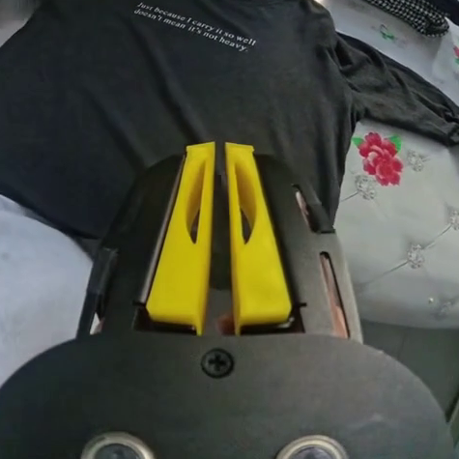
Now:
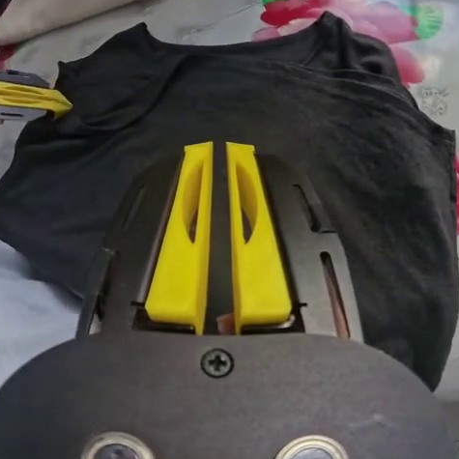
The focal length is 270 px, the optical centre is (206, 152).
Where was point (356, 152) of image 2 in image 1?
[318, 120]
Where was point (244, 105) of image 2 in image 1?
[246, 75]
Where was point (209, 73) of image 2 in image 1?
[219, 47]
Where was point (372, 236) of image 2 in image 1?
[328, 171]
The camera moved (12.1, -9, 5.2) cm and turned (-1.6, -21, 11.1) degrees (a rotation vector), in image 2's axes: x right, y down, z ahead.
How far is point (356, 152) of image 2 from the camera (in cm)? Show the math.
Same point in image 1: (318, 120)
Lens distortion: too large to triangulate
Depth ~ 21.7 cm
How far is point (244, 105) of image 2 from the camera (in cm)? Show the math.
Same point in image 1: (246, 75)
Lens distortion: small
With the camera's turn undone = (246, 75) rotated by (1.6, 21, -11.1) degrees = (339, 39)
Disparity in x = 339 - 244 = 95 px
Pixels from centre = 339 - 206 = 133 px
Depth = (focal length * move right - pixels from centre * move ahead) / disparity = (270 * 12.1 - 133 * 5.2) / 95 = (3267 - 691.6) / 95 = 2575.4 / 95 = 27.1 cm
